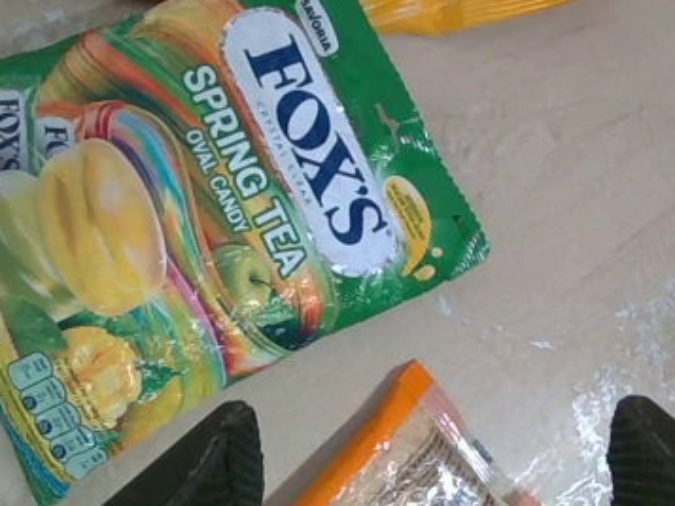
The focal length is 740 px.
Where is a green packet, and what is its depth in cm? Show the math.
Location: (190, 223)
Opposite edges: (81, 34), (262, 369)
Span in pixels = √((262 − 81)² + (369 − 34)²) = 381 px
Actual span ≈ 12.0 cm
Depth = focal length × actual span ÷ span in pixels = 740 × 12.0 ÷ 381 = 23.3 cm
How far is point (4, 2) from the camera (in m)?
0.251
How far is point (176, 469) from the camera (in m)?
0.074
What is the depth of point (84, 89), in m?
0.223
